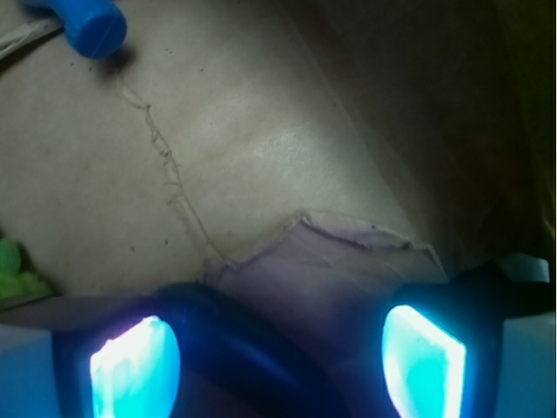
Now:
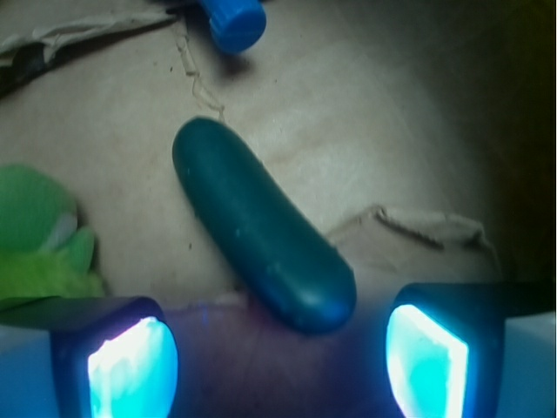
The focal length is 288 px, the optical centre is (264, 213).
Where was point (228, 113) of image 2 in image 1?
[155, 111]
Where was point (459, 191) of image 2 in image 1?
[397, 176]
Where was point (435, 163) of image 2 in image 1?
[373, 148]
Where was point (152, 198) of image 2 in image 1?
[90, 206]
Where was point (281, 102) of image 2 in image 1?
[209, 93]
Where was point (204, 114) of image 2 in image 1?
[130, 115]
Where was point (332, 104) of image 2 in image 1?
[264, 91]
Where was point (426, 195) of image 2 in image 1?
[363, 182]
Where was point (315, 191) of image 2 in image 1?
[250, 186]
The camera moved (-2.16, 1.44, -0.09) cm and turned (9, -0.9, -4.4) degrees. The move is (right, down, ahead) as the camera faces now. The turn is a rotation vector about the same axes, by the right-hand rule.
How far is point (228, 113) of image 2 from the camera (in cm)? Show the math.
Match in image 1: (155, 111)
Lens distortion: small
With the camera's turn undone = (155, 111) rotated by (-9, 0.9, 4.4) degrees = (171, 153)
Disparity in x = 171 - 228 = -57 px
Pixels from centre = 171 - 264 = -93 px
Depth = (focal length * move right - pixels from centre * move ahead) / disparity = (288 * (-2.16) - (-93) * (-0.09)) / (-57) = (-622.08 - 8.37) / (-57) = -630.45 / (-57) = 11.1 cm
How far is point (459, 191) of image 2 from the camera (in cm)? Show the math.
Match in image 1: (397, 176)
Lens distortion: too large to triangulate
Estimated depth ≈ 10.0 cm
